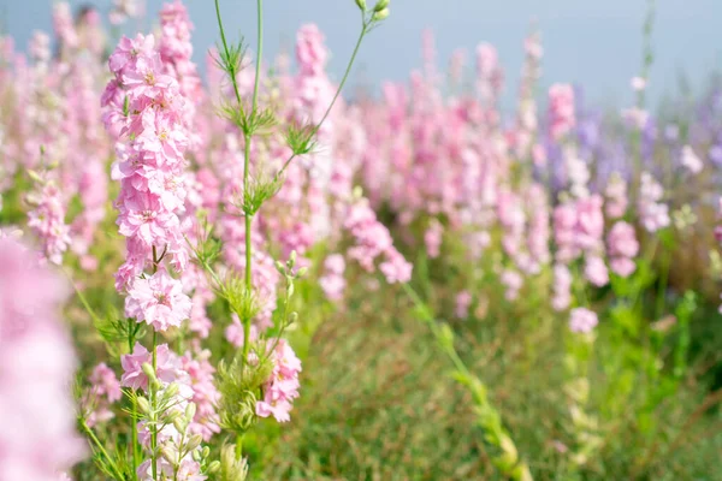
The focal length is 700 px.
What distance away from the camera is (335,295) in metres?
3.41

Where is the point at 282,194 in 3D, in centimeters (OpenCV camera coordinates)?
(-35, -20, 308)

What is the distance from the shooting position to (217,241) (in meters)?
2.11

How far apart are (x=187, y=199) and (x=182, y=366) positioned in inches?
19.9

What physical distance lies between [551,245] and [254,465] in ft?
17.2

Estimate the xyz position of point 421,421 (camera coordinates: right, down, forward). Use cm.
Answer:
(29, 87, 335)

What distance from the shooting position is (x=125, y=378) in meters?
1.53

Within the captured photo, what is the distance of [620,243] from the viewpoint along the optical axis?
3.85 metres

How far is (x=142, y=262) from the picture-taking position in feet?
5.02

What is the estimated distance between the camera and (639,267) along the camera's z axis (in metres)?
4.36

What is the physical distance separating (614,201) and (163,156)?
3546 mm

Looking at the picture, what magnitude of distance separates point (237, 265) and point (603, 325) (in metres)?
3.86

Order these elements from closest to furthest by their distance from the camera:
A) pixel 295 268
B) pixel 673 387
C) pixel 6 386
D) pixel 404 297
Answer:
pixel 6 386 → pixel 295 268 → pixel 673 387 → pixel 404 297

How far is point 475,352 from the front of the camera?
4211 mm

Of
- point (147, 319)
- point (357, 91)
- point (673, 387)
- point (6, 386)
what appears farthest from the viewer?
point (357, 91)

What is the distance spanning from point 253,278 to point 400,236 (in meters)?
4.97

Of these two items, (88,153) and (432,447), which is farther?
(88,153)

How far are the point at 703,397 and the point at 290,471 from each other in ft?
9.81

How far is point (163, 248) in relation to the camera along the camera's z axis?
1.63 metres

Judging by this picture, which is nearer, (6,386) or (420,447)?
(6,386)

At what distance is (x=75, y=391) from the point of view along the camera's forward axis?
1688 millimetres

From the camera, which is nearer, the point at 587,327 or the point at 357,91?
the point at 587,327

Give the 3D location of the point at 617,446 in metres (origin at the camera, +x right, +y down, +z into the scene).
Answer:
(1.31, 1.05, 3.58)
